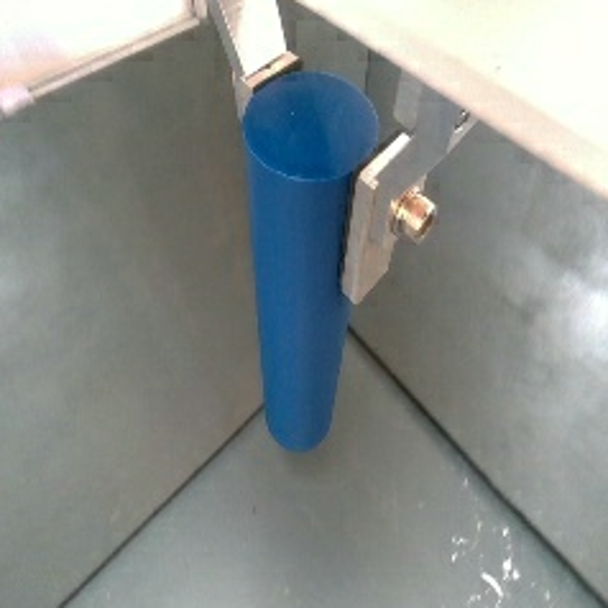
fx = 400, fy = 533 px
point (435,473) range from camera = 0.299 meters.
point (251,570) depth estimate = 0.262 meters.
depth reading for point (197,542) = 0.269 meters.
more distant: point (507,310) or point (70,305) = Point (507,310).
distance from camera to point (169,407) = 0.274 meters.
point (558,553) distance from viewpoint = 0.268 meters.
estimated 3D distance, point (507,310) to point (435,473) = 0.103 meters.
